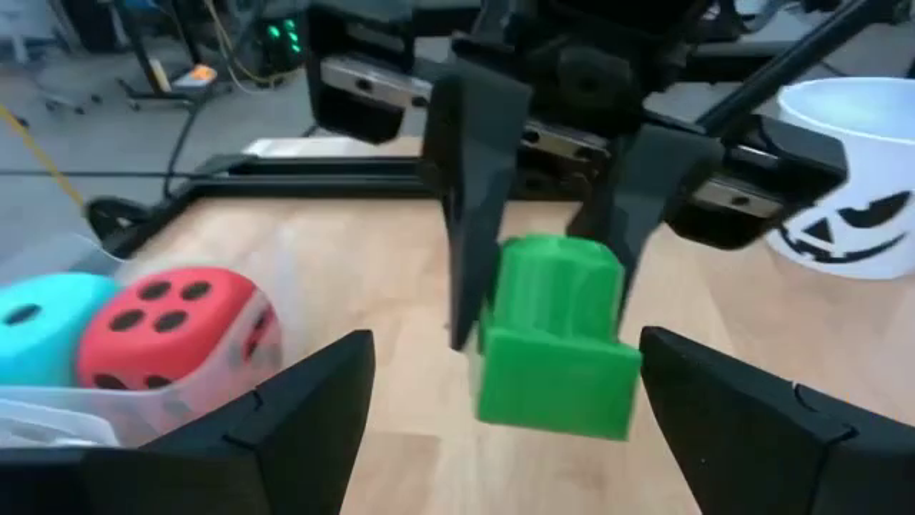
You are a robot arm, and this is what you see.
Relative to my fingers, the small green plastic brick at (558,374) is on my right.
